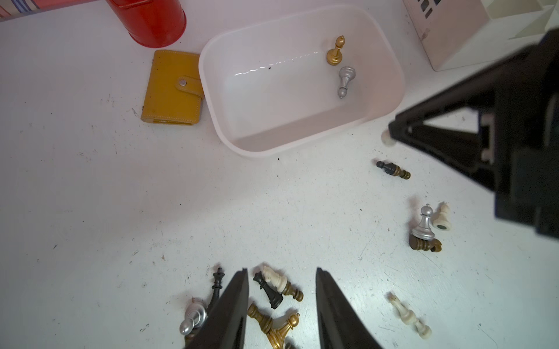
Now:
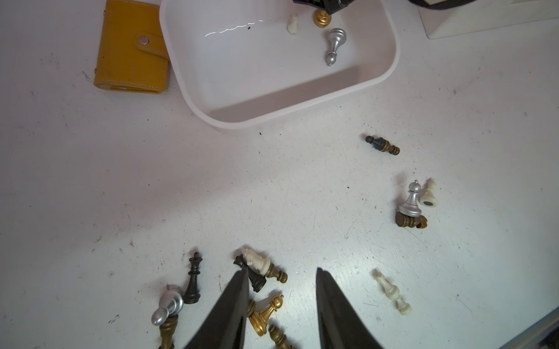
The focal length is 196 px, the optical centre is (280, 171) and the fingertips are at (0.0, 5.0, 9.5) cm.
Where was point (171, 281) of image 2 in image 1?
[196, 294]
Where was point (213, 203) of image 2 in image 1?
[235, 222]
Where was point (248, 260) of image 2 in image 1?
[267, 277]
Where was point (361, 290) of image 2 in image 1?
[376, 313]
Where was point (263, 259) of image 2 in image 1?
[280, 277]
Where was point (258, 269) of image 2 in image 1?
[275, 286]
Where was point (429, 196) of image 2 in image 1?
[442, 219]
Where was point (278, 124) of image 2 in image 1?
[295, 151]
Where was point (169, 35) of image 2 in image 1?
[205, 77]
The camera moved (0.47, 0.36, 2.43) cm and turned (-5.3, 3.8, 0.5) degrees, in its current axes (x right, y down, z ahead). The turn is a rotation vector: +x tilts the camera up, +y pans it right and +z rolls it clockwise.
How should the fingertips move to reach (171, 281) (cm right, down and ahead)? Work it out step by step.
Match in image 1: (196, 294)
Lens distortion: small
Corrected for the turn = (196, 294) rotated by (5.3, -3.8, -0.5) degrees = (186, 274)
Shift in x = 186 - 171 = 15 px
Pixels from centre = 186 - 280 = -94 px
Depth = (focal length * move right - pixels from centre * move ahead) / shift = (196 * 0.47 - (-94) * 2.43) / 15 = (92.12 - (-228.42)) / 15 = 320.54 / 15 = 21.4 cm
Right of the camera: about -12.0 cm
Down from the camera: about 11.4 cm
Offset = (right, down, depth) - fingertips = (-12.0, 11.4, 21.4) - (0.0, 5.0, 9.5) = (-12.0, 6.4, 11.9) cm
Between the fingers? no
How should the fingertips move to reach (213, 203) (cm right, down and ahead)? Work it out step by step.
Match in image 1: (235, 222)
Lens distortion: small
Corrected for the turn = (235, 222) rotated by (5.3, -3.8, -0.5) degrees = (222, 204)
Shift in x = 222 - 213 = 9 px, too small to triangulate
Depth by eye: about 23.7 cm
Right of the camera: about -8.1 cm
Down from the camera: about 3.6 cm
Offset = (right, down, depth) - fingertips = (-8.1, 3.6, 23.7) - (0.0, 5.0, 9.5) = (-8.1, -1.4, 14.2) cm
Between the fingers? no
